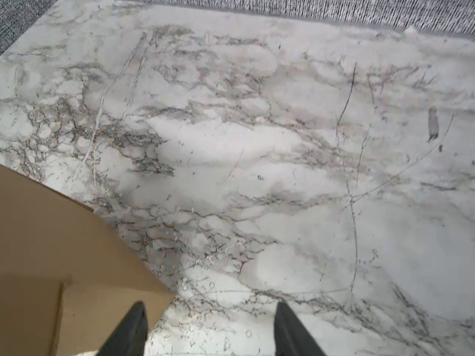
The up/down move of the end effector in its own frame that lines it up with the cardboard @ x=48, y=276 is 2.5cm down.
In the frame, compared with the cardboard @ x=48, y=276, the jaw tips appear lower.
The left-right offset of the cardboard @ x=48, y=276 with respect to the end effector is 9.2cm left.
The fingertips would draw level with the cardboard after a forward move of 4.2cm.
